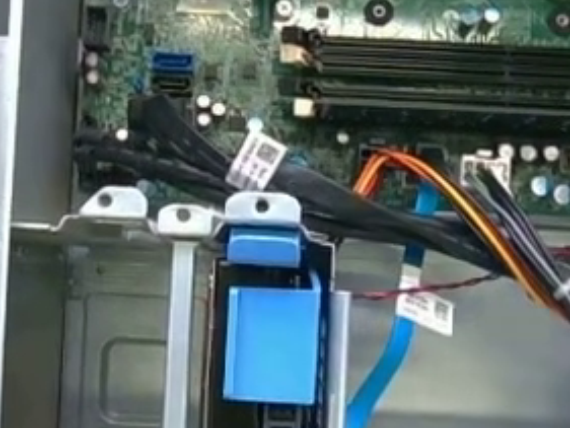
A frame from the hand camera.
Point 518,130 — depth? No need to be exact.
about 0.32 meters

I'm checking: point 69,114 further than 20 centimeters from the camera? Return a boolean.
true

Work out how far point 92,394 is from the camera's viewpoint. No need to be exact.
about 0.33 meters

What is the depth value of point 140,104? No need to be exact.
about 0.29 meters

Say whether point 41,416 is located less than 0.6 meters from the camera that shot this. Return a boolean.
true

